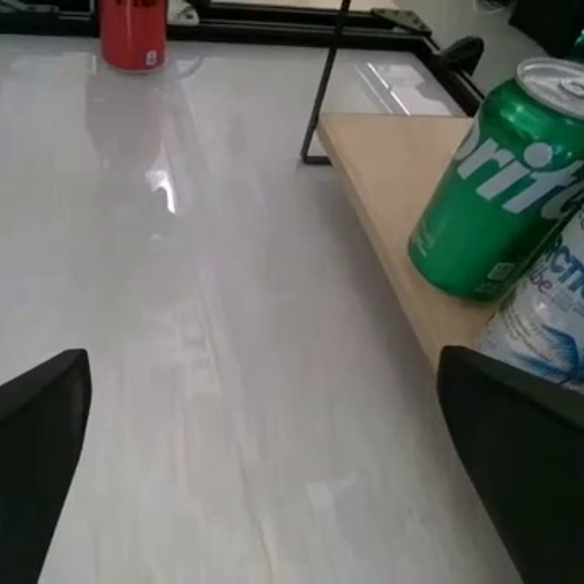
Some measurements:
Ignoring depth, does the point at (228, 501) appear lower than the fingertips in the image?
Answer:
Yes.
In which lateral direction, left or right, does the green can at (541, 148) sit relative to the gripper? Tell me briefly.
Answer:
For the green can at (541, 148), it's right.
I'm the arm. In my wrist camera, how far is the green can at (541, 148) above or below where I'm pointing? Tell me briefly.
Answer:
Looks like 32 mm up.
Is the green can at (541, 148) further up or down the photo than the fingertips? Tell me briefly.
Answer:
In the photo, the green can at (541, 148) appears further up.
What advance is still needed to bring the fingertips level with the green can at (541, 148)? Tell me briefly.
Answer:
About 150 mm.
